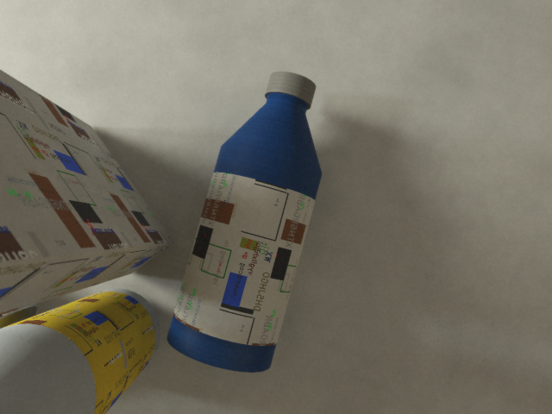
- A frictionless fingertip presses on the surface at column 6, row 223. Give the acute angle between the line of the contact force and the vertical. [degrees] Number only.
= 90
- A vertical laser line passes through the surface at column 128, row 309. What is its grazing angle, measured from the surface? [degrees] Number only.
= 0
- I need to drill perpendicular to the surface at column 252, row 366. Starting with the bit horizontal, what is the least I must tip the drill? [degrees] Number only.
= 50
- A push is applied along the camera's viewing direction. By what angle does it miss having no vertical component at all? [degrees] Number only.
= 86
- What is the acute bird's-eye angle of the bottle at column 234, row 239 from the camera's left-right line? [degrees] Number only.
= 75
